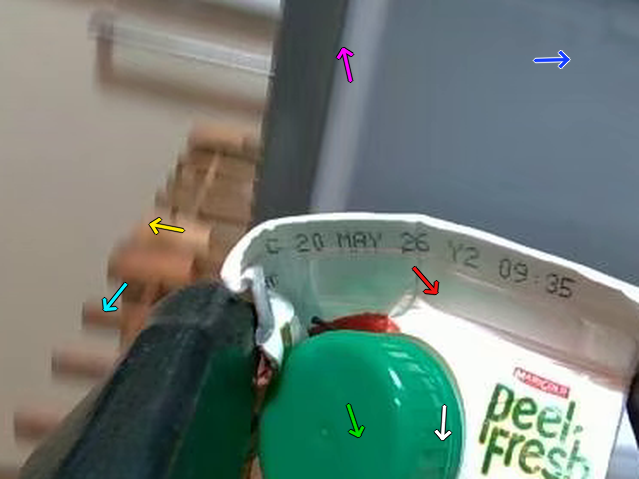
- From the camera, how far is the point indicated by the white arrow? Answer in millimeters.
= 83
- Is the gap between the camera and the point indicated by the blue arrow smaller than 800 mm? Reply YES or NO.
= YES
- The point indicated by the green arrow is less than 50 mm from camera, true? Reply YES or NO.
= NO
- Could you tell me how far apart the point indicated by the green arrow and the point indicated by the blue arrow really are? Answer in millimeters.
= 405
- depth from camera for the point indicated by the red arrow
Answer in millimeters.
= 101
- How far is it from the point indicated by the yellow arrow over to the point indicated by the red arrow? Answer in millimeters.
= 412
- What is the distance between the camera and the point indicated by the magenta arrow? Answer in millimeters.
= 234
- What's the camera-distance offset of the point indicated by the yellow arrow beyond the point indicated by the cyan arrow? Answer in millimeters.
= 79
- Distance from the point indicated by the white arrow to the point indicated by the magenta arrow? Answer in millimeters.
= 175
